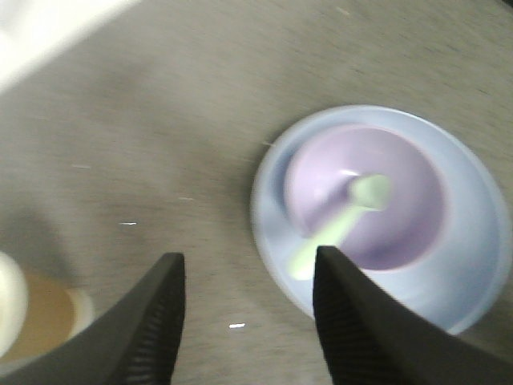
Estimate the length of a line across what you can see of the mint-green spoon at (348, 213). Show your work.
Physical size ≈ 13.6 cm
Endpoints: (289, 273), (386, 176)
Size in pixels = √((386 - 289)² + (273 - 176)²) = 137 px
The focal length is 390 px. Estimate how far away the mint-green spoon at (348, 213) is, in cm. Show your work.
Distance from the camera = focal length × physical size / size in pixels = 390 × 13.6 / 137 = 38.7 cm
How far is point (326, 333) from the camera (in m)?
0.107
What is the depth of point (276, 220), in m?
0.389
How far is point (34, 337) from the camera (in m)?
0.307
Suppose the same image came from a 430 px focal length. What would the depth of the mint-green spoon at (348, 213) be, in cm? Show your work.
Distance from the camera = focal length × physical size / size in pixels = 430 × 13.6 / 137 = 42.7 cm
